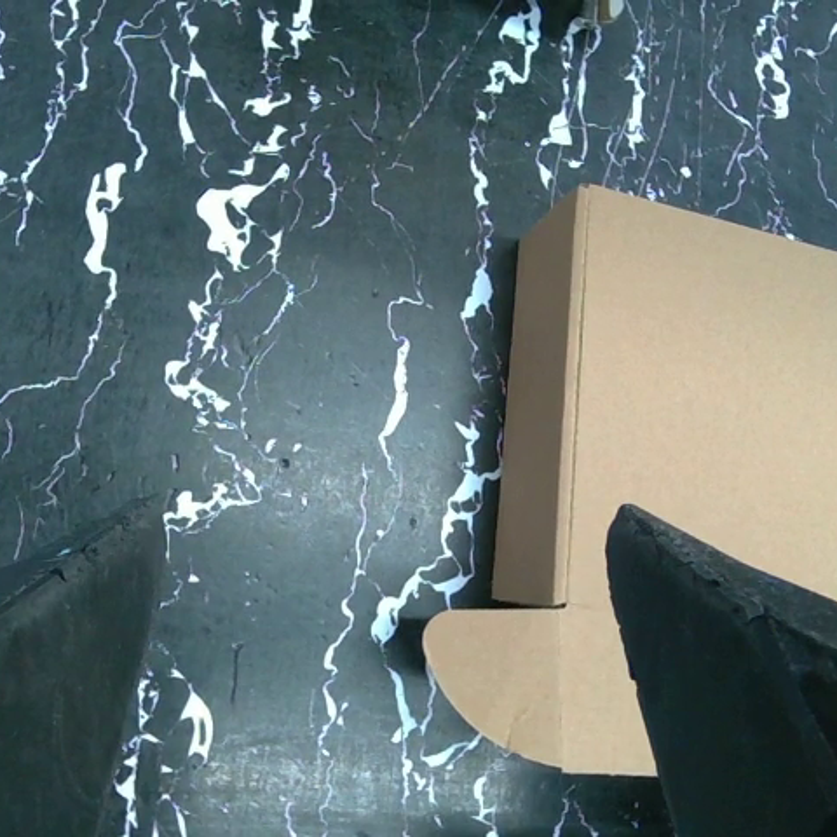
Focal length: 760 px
What left-right shift would put the TCP in line with the cardboard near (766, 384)? I need it in cm. Positive means right.
16.8

What is the distance between the camera and the cardboard? I need it in cm.
33.6

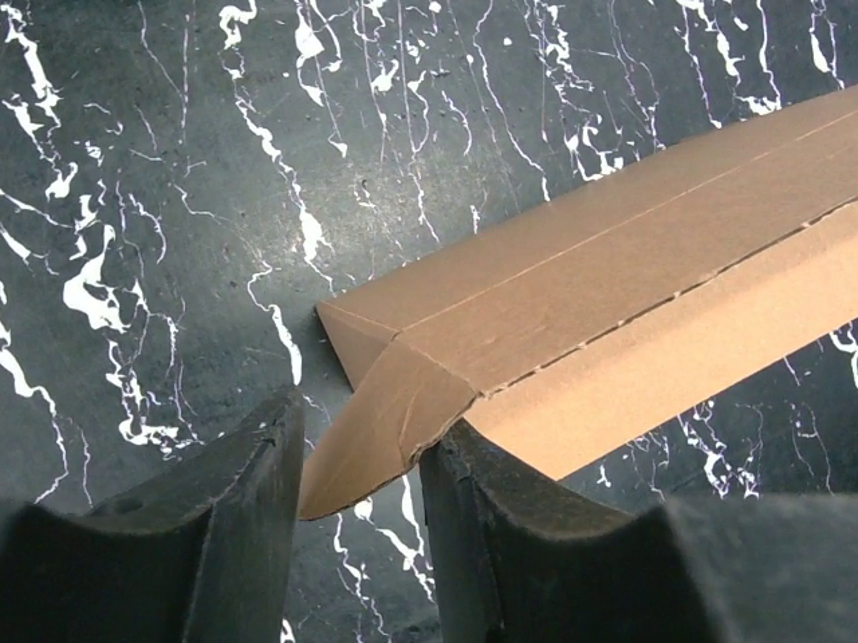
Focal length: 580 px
What left-right shift would put the TCP in line with the cardboard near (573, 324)? I need it in cm. Count right as positive.
5.4

What is the distance between the camera and the cardboard? I need it in cm.
14.6

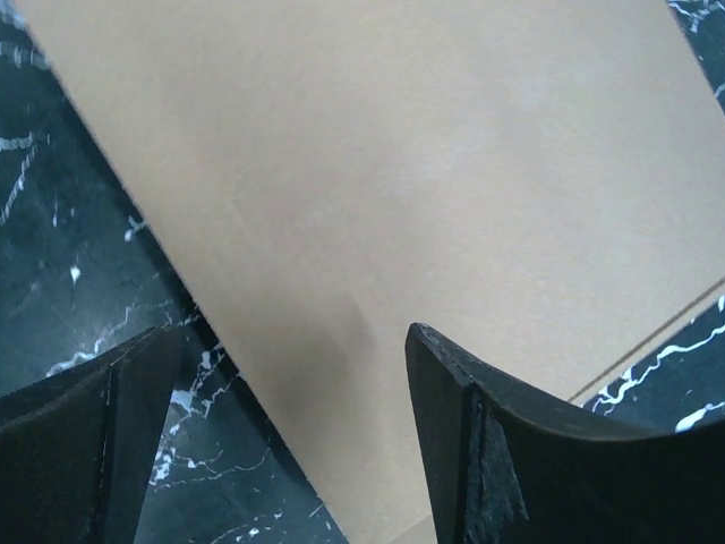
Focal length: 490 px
What left-right shift would put the TCP in line with the cardboard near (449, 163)? I need it in cm. Count right as positive.
6.1

What is the distance between the camera and the cardboard? I need it in cm.
19.0

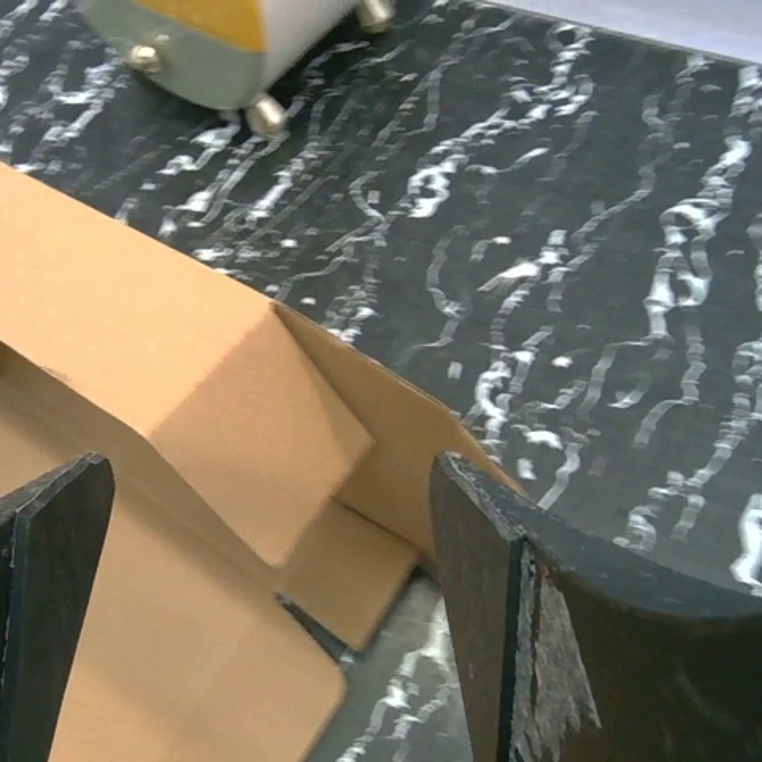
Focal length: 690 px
What left-right shift would put the TCP in line with the cardboard near (138, 361)? I need it in cm. Count right as positive.
-4.0

What is the distance between the camera and the cardboard near (138, 361)? I need it in cm.
20.7

